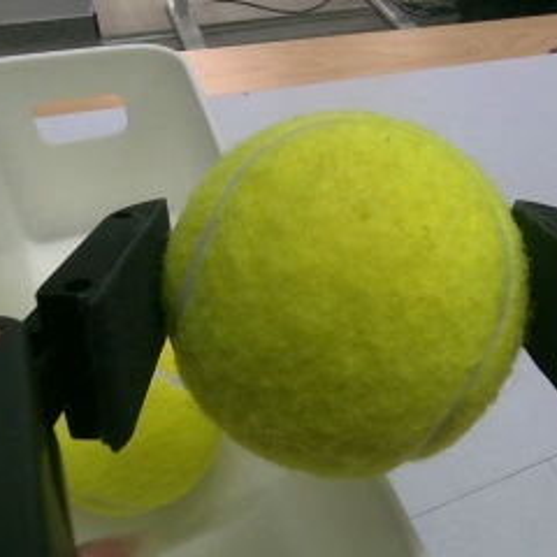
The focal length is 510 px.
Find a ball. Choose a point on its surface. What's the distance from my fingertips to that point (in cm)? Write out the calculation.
Where the fingertips would meet: at (328, 256), depth ≈ 10.8 cm
Ball: at (349, 288), depth ≈ 7.1 cm
Ahead = object depth - fingertip depth = 7.1 - 10.8 = -3.7 cm
Right of the fingertips ≈ 0.1 cm
Down from the fingertips ≈ 0.6 cm
Total distance = √(ahead² + right² + down²) = √((-3.7)² + 0.1² + 0.6²) = 3.7 cm
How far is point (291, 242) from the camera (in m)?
0.07
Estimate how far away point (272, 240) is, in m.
0.07
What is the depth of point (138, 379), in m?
0.09
